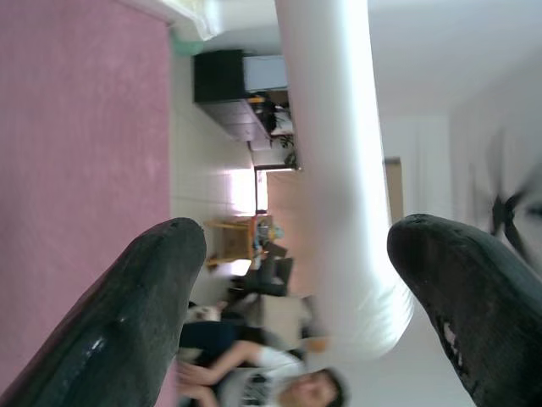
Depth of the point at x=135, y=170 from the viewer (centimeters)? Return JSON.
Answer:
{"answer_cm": 35.6}
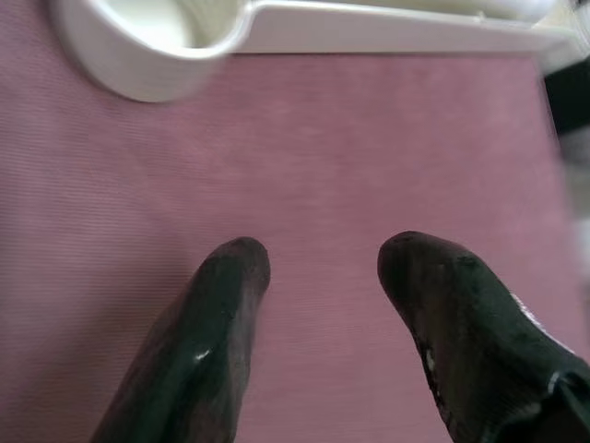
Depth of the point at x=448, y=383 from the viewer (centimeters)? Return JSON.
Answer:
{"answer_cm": 6.6}
